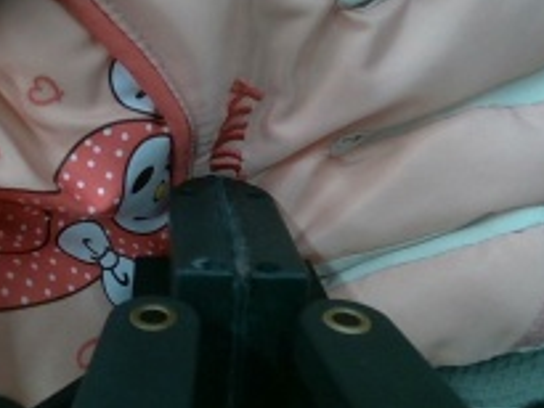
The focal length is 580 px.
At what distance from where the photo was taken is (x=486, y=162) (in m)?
0.111

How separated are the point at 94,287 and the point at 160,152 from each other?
2.5 cm

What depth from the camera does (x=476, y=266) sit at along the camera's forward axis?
4.27 inches

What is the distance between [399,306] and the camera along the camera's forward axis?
0.110 m

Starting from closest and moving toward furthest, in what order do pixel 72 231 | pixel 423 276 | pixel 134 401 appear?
1. pixel 134 401
2. pixel 72 231
3. pixel 423 276

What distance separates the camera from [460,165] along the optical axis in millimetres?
110

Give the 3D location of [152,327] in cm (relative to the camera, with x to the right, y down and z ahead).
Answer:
(-1.5, 1.5, 7.0)

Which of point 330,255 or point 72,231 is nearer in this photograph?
point 72,231

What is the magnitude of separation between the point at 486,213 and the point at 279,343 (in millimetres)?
54

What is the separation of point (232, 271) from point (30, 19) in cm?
5.4

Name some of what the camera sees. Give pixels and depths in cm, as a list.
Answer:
- pink glove (35, 64): 9.3 cm

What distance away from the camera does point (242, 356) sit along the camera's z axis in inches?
3.20

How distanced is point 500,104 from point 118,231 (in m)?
0.072

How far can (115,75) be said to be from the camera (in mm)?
83

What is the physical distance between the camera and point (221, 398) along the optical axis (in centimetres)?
8.2

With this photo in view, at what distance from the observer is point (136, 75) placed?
8.3cm

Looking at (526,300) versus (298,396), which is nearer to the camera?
(298,396)

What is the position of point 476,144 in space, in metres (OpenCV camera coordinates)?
(0.035, -0.011, 0.110)
